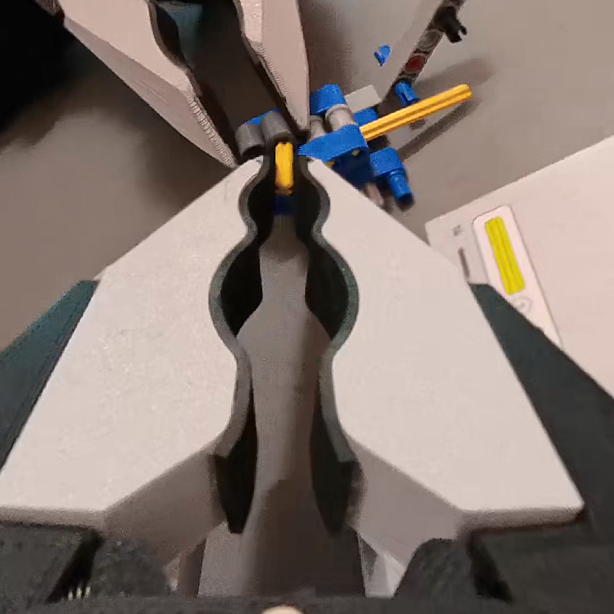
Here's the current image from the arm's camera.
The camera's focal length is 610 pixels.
Question: What's the range from the camera to the assembly at pixel (351, 133) in inches? Reply in plain English.
Answer: Looking through the camera, the assembly at pixel (351, 133) is about 6.2 inches away.

Question: Pick the nearer of the point at (279, 468) and the point at (46, 260). Reply in plain English.
Answer: For the point at (279, 468) versus the point at (46, 260), closer to the camera is the point at (279, 468).

Question: How far back from the lens is the point at (363, 80) in inches? Reply in plain English.
Answer: The point at (363, 80) appears at a camera distance of 7.6 inches.

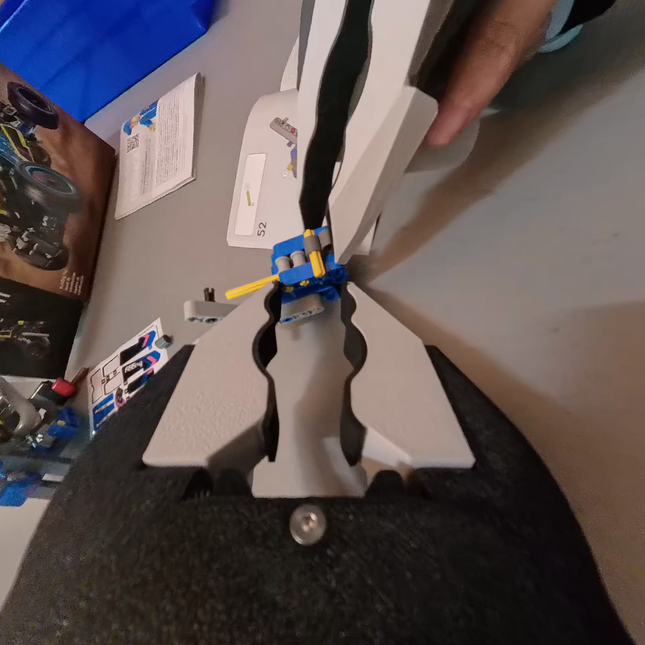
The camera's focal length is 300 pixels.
Question: What's the range from the camera to the point at (343, 267) in inches? Reply in plain English.
Answer: Looking through the camera, the point at (343, 267) is about 5.4 inches away.

Question: Pick the nearer of the small blue Technic assembly at pixel (307, 275) and the blue bin at pixel (108, 17). Reply in plain English.
Answer: For the small blue Technic assembly at pixel (307, 275) versus the blue bin at pixel (108, 17), closer to the camera is the small blue Technic assembly.

Question: How far back from the lens is the grey beam at pixel (201, 314) in inches? Reply in plain English.
Answer: The grey beam at pixel (201, 314) appears at a camera distance of 5.3 inches.

